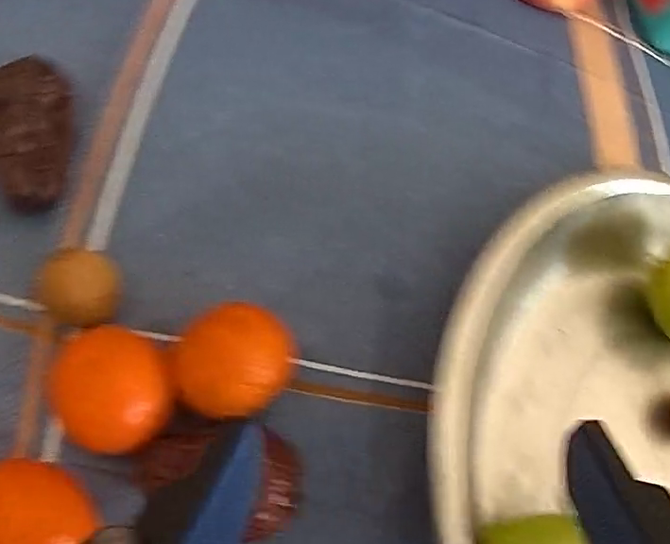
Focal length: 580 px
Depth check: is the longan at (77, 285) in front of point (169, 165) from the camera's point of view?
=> yes
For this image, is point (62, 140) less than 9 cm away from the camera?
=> no
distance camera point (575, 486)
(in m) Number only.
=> 0.099
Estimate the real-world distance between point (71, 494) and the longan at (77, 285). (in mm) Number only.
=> 60
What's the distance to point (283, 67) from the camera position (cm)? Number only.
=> 22.4
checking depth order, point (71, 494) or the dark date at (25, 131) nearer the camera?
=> point (71, 494)
